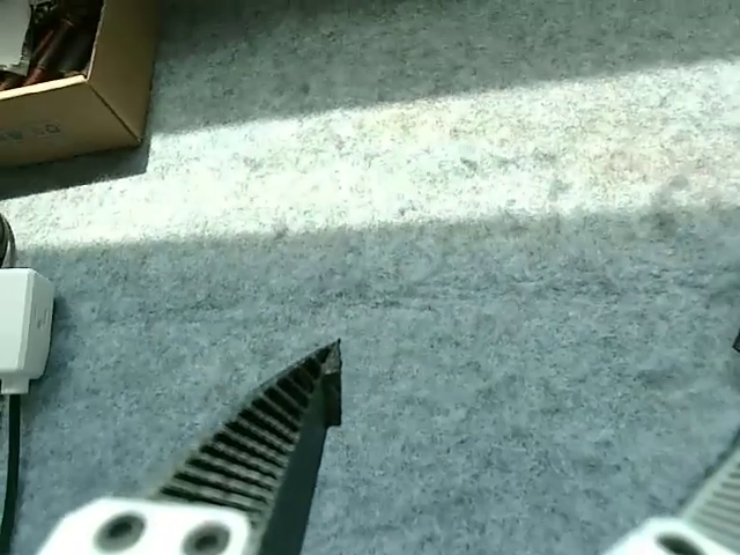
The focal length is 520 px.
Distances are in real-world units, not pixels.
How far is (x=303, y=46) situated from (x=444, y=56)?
8.4cm

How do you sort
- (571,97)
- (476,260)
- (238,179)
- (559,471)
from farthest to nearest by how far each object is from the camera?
(238,179) > (571,97) > (476,260) > (559,471)

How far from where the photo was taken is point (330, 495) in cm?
20.3

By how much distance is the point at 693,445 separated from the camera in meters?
0.18

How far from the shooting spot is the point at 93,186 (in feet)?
0.97

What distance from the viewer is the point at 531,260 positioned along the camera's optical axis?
22.3 centimetres

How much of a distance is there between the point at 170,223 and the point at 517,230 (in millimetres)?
175

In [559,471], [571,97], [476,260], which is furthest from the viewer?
[571,97]

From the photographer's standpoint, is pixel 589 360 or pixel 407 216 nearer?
pixel 589 360

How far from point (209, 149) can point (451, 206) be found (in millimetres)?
139

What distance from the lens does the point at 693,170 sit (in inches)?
8.78

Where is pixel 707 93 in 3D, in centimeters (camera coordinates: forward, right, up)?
(23.6, 15.2, 8.4)

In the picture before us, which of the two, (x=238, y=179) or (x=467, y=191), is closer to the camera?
(x=467, y=191)

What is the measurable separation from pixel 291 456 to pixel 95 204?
0.25m

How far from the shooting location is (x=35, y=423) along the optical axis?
244mm

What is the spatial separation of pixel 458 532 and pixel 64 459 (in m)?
0.17

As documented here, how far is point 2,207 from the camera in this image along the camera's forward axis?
30.3 centimetres

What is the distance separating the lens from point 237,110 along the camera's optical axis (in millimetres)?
295

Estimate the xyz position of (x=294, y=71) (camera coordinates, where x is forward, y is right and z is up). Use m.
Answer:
(0.297, -0.043, 0.118)

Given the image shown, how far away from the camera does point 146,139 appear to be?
30.2cm

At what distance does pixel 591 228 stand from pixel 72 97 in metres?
0.26

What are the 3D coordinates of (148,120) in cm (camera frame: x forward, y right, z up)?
(30.7, -13.0, 9.2)

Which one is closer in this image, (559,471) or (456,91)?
(559,471)
